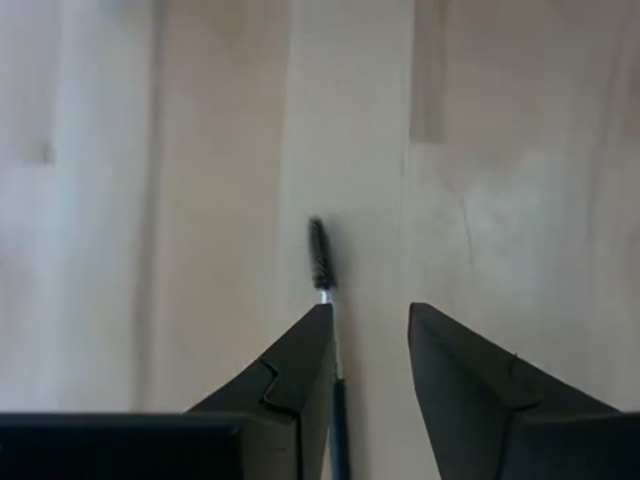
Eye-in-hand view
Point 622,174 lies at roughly 5.4in from the camera.
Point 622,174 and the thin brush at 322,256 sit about 4.1in from each other.
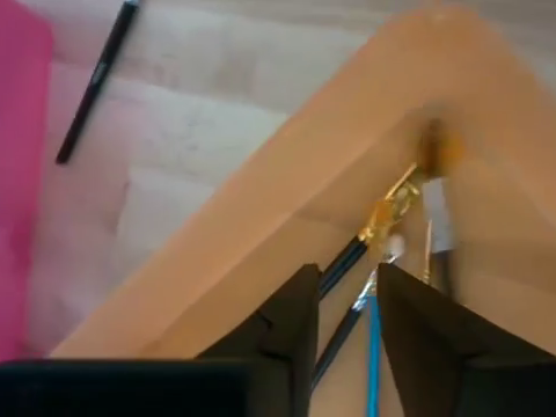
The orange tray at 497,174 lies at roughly 5.8in from the camera.
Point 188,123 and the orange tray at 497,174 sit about 6.1in from each other.
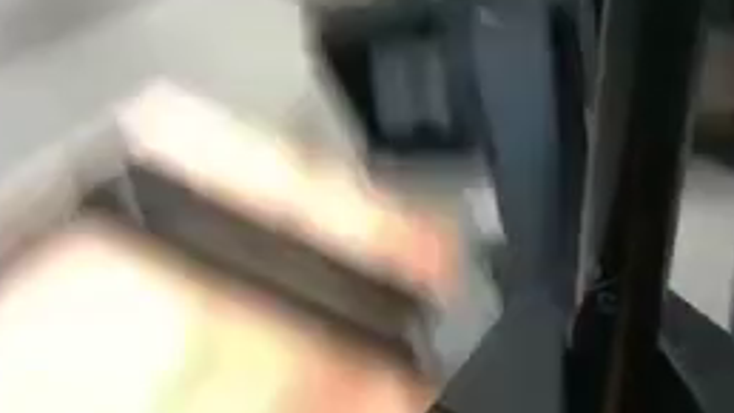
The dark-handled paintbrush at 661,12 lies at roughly 2.8in from the camera.
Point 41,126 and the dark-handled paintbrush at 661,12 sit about 91.3in from each other.
